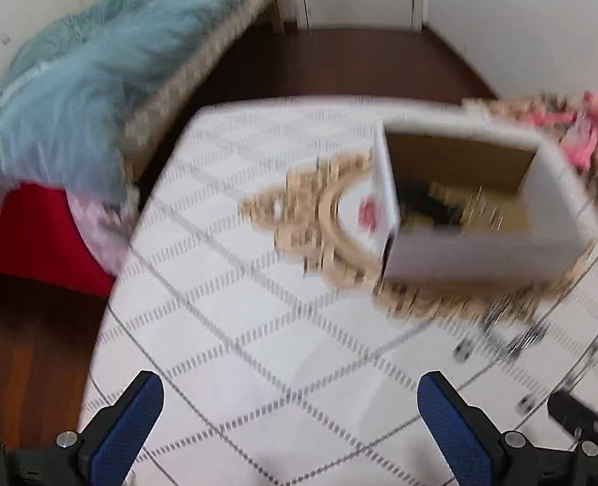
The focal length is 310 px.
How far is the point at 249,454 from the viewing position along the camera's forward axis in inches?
6.97

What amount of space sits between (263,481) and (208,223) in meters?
0.235

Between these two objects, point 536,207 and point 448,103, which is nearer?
point 536,207

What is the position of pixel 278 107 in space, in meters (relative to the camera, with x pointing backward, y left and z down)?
(-0.415, 0.028, -0.195)

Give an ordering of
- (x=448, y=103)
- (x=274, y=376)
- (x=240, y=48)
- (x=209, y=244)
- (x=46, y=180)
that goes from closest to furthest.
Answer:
1. (x=274, y=376)
2. (x=209, y=244)
3. (x=46, y=180)
4. (x=448, y=103)
5. (x=240, y=48)

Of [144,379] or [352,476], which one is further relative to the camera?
[352,476]

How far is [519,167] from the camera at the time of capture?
259mm

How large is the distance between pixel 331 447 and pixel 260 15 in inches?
99.19

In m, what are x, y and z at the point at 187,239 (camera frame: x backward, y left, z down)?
(-0.291, 0.108, -0.005)

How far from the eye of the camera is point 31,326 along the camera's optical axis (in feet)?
2.523

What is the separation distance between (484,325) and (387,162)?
0.151 meters

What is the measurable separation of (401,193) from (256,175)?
0.162 m

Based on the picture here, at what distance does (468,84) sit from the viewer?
1321 mm

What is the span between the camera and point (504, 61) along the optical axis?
96.4 centimetres

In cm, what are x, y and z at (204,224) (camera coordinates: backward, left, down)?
(-30.0, 9.3, -2.0)

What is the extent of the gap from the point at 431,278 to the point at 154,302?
23.7 cm

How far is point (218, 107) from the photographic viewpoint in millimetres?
1296

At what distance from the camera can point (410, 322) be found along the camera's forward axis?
0.224 metres

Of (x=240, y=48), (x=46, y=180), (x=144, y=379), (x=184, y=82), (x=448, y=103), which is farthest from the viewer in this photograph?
(x=240, y=48)

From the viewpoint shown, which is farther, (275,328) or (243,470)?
(275,328)

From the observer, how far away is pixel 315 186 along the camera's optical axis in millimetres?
314

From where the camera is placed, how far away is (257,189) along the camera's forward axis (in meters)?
0.320

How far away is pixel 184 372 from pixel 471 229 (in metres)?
0.285
